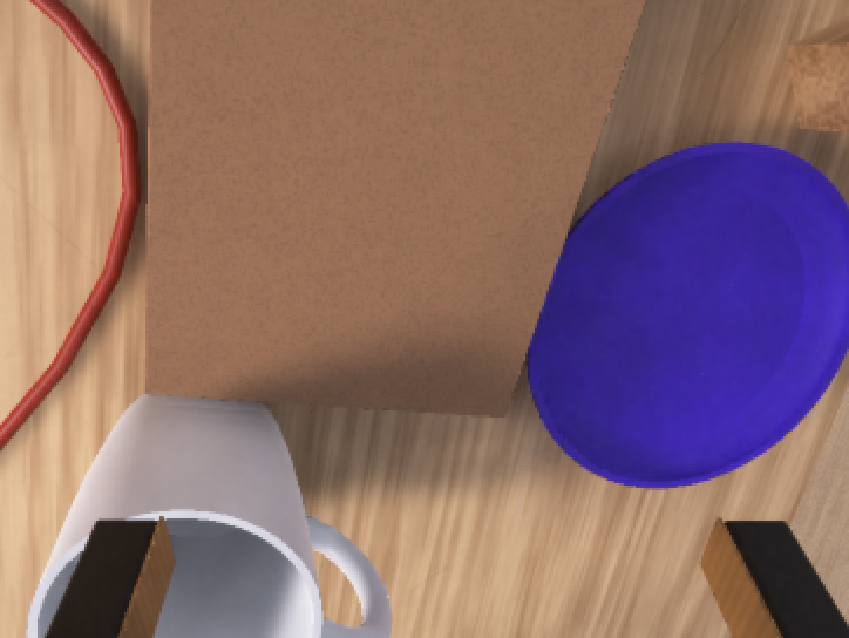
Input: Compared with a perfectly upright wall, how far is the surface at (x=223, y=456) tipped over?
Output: 1°
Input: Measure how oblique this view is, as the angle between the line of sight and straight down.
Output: 23°
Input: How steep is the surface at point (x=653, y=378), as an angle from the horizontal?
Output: 0°
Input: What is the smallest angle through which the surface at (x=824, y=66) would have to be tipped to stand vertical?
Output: 0°
